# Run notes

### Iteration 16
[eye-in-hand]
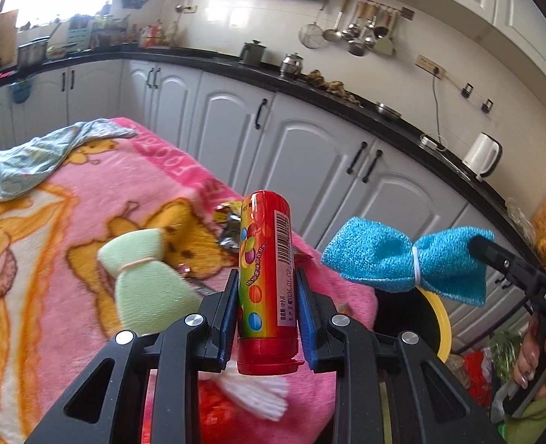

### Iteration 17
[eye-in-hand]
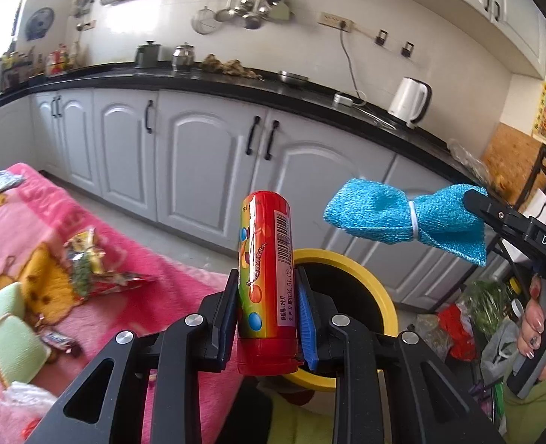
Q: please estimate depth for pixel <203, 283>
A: 28.1cm
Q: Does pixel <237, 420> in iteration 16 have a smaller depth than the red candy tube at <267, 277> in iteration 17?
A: no
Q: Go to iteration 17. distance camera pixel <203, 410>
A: 15.8cm
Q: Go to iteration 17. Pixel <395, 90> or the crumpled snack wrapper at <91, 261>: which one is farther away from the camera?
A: pixel <395, 90>
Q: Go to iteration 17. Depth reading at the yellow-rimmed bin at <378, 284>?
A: 42.0cm
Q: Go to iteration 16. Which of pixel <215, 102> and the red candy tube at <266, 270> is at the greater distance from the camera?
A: pixel <215, 102>
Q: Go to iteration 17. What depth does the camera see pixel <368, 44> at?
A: 81.2cm
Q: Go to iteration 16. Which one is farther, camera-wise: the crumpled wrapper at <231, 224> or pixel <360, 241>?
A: the crumpled wrapper at <231, 224>
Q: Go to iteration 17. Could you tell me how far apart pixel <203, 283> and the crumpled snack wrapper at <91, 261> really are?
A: 14.3cm
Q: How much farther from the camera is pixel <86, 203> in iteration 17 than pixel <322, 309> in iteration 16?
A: 94.4cm
